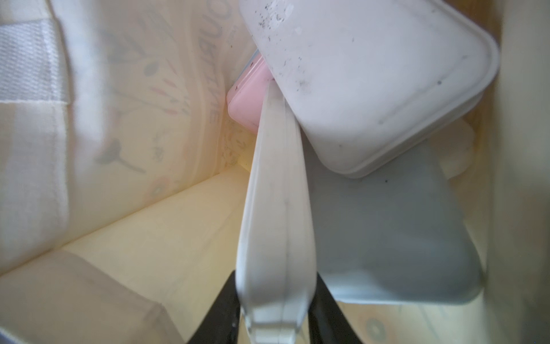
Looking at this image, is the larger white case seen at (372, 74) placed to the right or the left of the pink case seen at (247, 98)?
Right.
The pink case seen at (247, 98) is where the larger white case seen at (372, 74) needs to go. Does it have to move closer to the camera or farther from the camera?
Farther.
